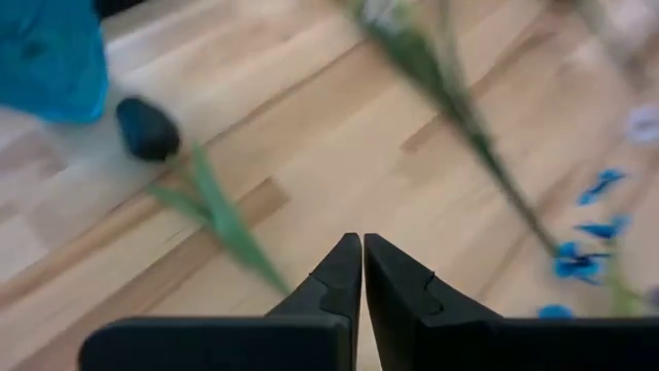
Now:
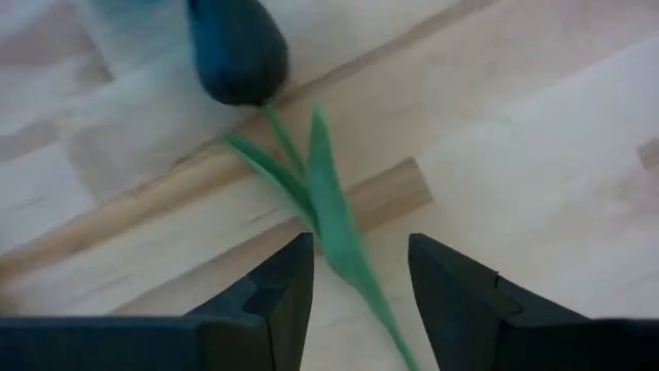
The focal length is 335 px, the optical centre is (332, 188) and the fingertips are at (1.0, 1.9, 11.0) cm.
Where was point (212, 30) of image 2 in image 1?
[133, 120]
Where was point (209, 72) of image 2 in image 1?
[133, 141]
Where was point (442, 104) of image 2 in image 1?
[281, 144]
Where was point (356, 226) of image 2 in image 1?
[245, 225]
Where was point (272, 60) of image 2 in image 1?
[170, 130]
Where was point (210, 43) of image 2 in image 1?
[130, 127]
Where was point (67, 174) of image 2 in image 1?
[25, 235]
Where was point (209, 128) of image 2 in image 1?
[133, 184]
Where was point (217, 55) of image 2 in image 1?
[136, 129]
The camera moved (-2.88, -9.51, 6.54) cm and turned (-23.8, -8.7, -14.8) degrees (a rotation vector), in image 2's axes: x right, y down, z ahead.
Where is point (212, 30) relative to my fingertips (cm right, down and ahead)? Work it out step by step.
In image 1: (133, 120)
Lens distortion: small
Corrected for the turn = (133, 120) rotated by (23.8, 8.7, 14.8) degrees = (207, -89)
Parallax in y = -89 − 30 = -119 px
Pixels from centre = -89 − 188 = -277 px
Depth = (focal length × move down − pixels from centre × move ahead) ÷ parallax = (335 × (-9.51) − (-277) × 6.54) ÷ (-119) = (-3185.85 − (-1811.58)) ÷ (-119) = -1374.27 ÷ (-119) = 11.5 cm
Right of the camera = (x − centre x) × depth ÷ focal length = (212 − 332) × 11.5 ÷ 335 = -4.1 cm
Down from the camera = (y − centre y) × depth ÷ focal length = (30 − 188) × 11.5 ÷ 335 = -5.4 cm
Offset = (right, down, depth) − fingertips = (-4.1, -5.4, 11.5) − (1.0, 1.9, 11.0) = (-5.1, -7.3, 0.5) cm
Between the fingers? no
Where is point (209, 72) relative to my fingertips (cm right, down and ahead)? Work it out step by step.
In image 1: (133, 141)
Lens distortion: small
Corrected for the turn = (133, 141) rotated by (23.8, 8.7, 14.8) degrees = (206, -60)
Parallax in y = -60 − 72 = -132 px
Pixels from centre = -60 − 188 = -248 px
Depth = (focal length × move down − pixels from centre × move ahead) ÷ parallax = (335 × (-9.51) − (-248) × 6.54) ÷ (-132) = (-3185.85 − (-1621.92)) ÷ (-132) = -1563.93 ÷ (-132) = 11.8 cm
Right of the camera = (x − centre x) × depth ÷ focal length = (209 − 332) × 11.8 ÷ 335 = -4.3 cm
Down from the camera = (y − centre y) × depth ÷ focal length = (72 − 188) × 11.8 ÷ 335 = -4.1 cm
Offset = (right, down, depth) − fingertips = (-4.3, -4.1, 11.8) − (1.0, 1.9, 11.0) = (-5.3, -6.0, 0.8) cm
Between the fingers? no
